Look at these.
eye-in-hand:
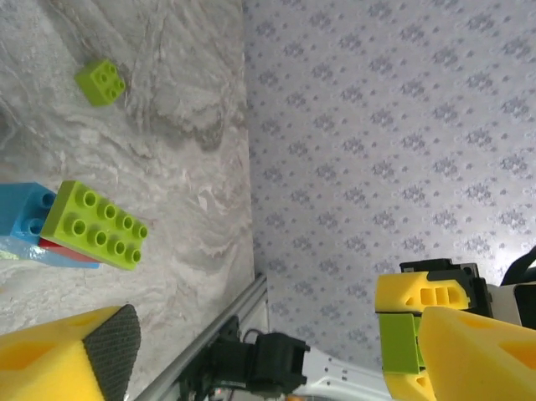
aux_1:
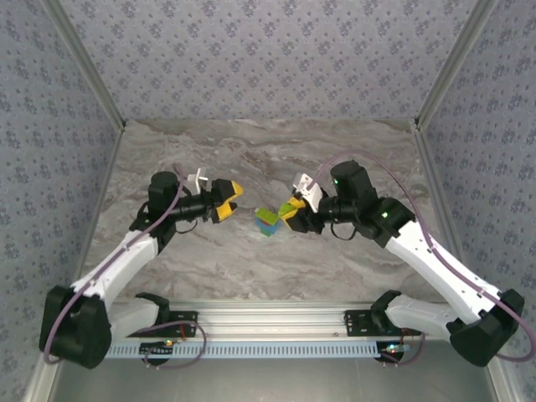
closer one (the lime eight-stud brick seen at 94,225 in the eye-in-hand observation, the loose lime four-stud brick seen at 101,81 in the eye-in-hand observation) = the lime eight-stud brick
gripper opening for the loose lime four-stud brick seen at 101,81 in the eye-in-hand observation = 38 millimeters
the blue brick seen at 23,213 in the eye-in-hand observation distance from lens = 171 millimeters
